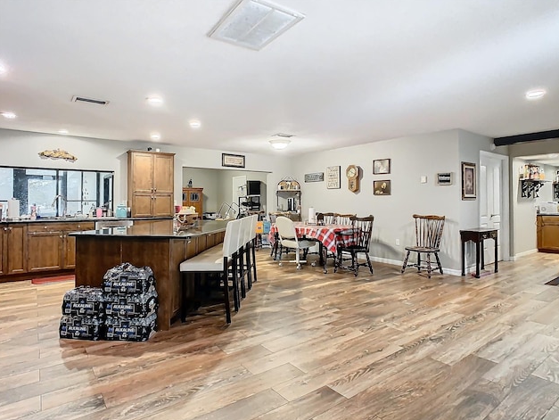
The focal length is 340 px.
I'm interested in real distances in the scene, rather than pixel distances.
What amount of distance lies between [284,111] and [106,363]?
333 cm

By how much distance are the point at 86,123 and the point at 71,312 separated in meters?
3.18

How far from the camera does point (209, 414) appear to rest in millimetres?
1860

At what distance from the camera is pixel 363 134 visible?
589 centimetres

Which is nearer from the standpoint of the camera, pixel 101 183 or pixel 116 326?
pixel 116 326

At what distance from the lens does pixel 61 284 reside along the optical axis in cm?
483

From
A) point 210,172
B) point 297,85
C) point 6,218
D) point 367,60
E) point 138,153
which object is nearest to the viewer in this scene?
point 367,60

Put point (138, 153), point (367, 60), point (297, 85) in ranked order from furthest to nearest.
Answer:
point (138, 153), point (297, 85), point (367, 60)

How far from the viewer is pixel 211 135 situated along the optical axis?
6.03 m

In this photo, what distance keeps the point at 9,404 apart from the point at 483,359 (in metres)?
3.08

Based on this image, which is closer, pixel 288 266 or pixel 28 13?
pixel 28 13

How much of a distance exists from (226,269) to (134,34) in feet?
6.59

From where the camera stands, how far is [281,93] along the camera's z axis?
366cm

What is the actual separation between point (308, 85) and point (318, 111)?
40.1 inches

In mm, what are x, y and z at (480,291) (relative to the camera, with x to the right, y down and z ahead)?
(2610, 1056, 4450)

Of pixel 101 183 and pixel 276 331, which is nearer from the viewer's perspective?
pixel 276 331

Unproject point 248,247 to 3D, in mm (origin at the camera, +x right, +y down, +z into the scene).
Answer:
(-428, 513, 4690)

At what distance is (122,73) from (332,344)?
2.98m

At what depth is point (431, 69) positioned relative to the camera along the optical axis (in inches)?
119

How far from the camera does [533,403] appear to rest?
1968 millimetres

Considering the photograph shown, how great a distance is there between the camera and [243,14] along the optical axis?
2.13 meters

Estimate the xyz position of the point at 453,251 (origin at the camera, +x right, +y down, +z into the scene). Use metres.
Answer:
(2.83, 0.68, 5.56)

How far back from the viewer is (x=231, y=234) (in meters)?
3.25
